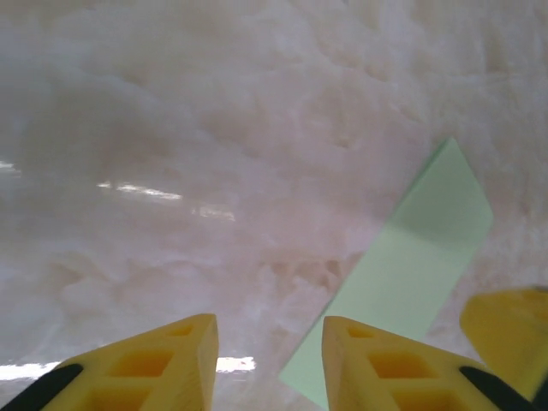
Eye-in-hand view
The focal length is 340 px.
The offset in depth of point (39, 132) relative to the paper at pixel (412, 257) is -11 centimeters.
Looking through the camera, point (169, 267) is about 15 centimeters away.
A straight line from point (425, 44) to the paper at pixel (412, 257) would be 14 centimeters long.
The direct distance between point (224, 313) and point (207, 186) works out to 6 centimeters.
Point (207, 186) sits 15 centimeters from the camera.
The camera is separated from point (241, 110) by 15 centimeters.
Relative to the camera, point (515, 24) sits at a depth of 26 centimeters.
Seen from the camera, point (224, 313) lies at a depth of 16 centimeters.
